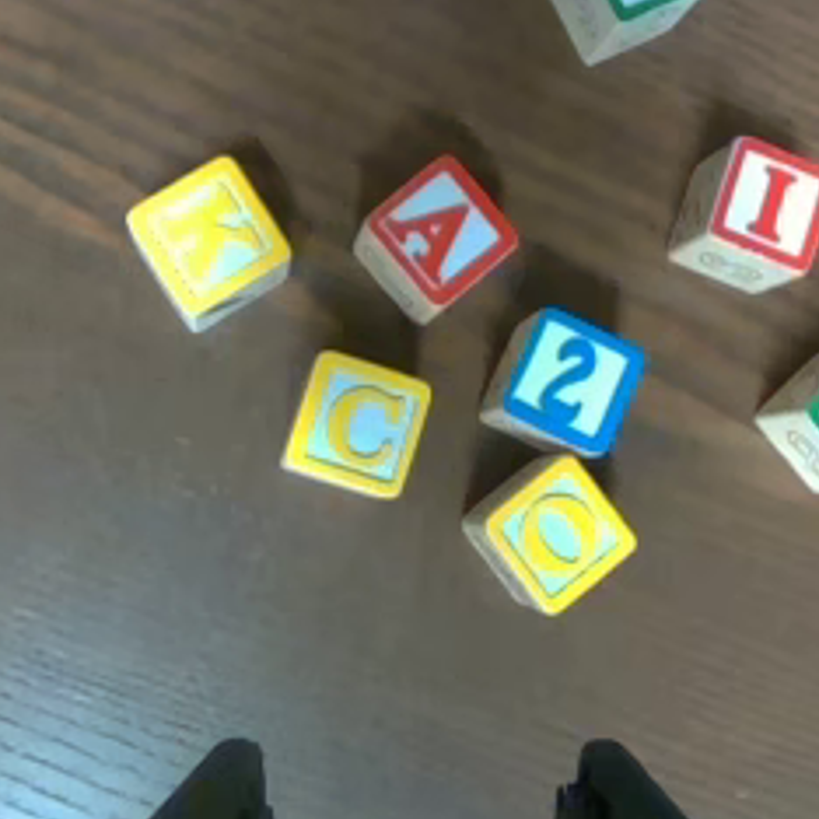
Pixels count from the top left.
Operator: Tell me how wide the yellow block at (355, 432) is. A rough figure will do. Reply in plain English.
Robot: 3 centimetres
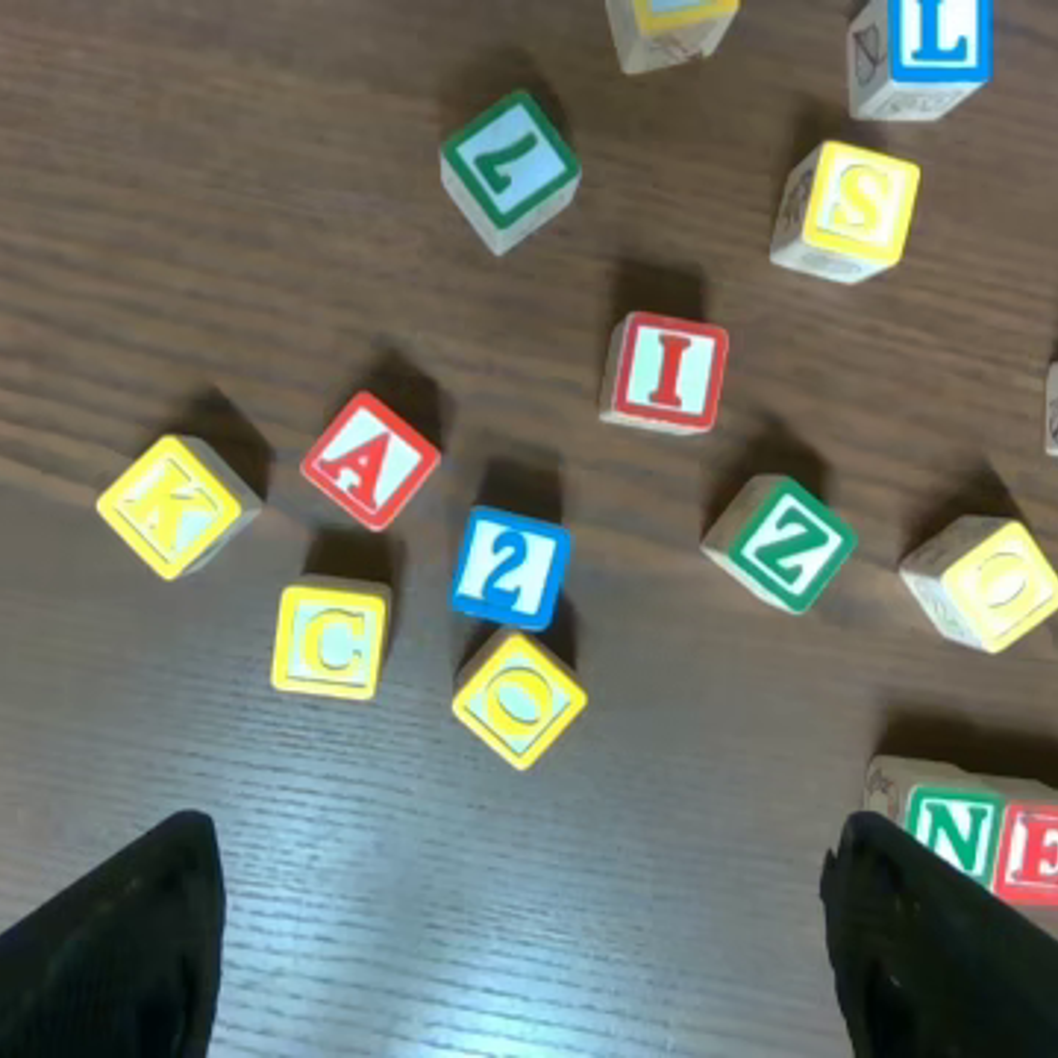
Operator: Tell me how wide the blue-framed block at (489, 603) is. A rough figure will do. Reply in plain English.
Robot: 3 centimetres
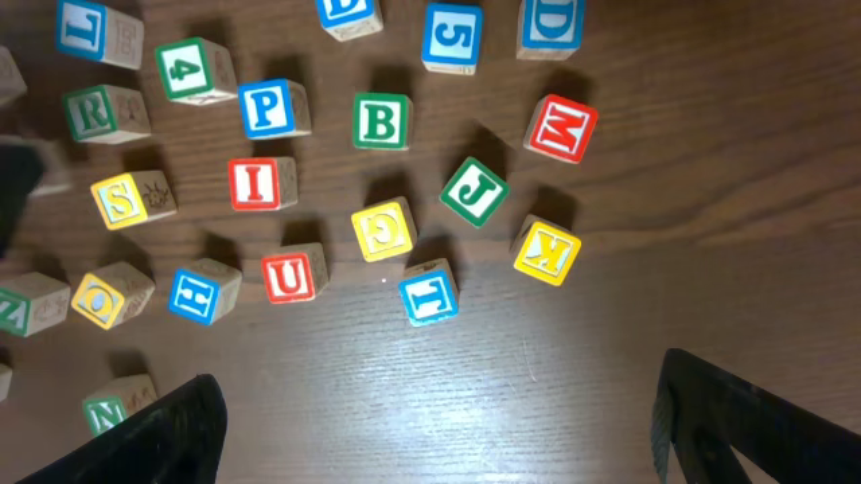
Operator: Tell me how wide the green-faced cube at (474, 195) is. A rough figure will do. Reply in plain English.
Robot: 3 centimetres
